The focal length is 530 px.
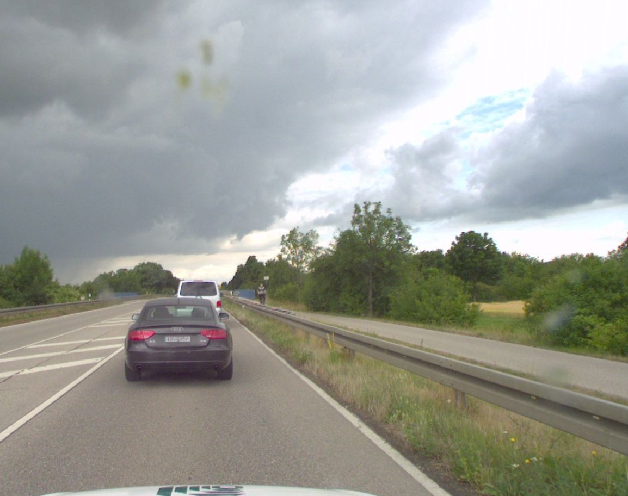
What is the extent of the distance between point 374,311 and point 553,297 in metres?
14.9

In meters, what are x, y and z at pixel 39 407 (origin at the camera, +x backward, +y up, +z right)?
(-6.18, -2.05, -3.56)

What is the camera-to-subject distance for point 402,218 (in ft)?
93.3

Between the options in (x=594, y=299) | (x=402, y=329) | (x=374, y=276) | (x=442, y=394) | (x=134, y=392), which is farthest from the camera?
(x=374, y=276)

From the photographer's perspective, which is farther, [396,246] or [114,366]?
[396,246]

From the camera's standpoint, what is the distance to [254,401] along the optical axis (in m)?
7.04

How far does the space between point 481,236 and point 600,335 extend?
59874 mm

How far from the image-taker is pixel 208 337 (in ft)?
26.2

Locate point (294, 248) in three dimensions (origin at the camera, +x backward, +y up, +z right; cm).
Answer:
(-4435, -7, -198)

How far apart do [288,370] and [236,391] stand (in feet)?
7.50

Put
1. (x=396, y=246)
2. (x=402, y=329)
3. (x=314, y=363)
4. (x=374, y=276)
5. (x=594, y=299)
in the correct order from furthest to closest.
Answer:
(x=374, y=276) → (x=396, y=246) → (x=402, y=329) → (x=594, y=299) → (x=314, y=363)

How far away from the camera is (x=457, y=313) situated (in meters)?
22.5

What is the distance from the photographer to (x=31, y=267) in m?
37.3

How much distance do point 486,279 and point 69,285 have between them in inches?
2007

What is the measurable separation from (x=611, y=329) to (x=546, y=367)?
10.1 ft

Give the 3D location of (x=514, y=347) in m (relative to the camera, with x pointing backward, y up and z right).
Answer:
(-14.37, -2.47, 4.72)

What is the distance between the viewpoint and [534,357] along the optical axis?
1242 cm

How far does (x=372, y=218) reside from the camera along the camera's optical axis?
28.5 metres

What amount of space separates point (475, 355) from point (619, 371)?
8.93 feet

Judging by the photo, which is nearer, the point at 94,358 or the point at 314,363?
the point at 314,363

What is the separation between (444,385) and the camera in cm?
626

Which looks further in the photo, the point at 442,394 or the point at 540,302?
the point at 540,302

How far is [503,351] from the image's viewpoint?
13.6m
